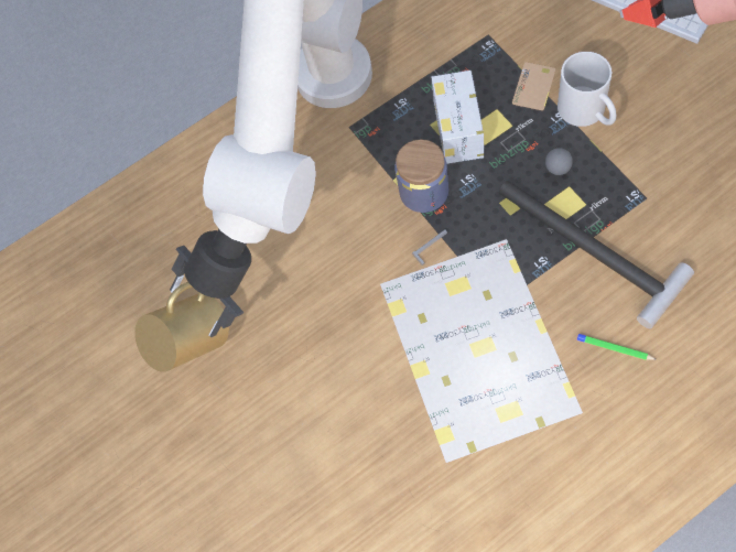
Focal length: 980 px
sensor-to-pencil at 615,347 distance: 143 cm.
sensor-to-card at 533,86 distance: 163 cm.
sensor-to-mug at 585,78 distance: 160 cm.
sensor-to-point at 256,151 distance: 122 cm.
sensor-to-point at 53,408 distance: 151 cm.
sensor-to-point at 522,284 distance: 150 cm.
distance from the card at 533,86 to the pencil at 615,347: 47 cm.
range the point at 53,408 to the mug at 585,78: 99 cm.
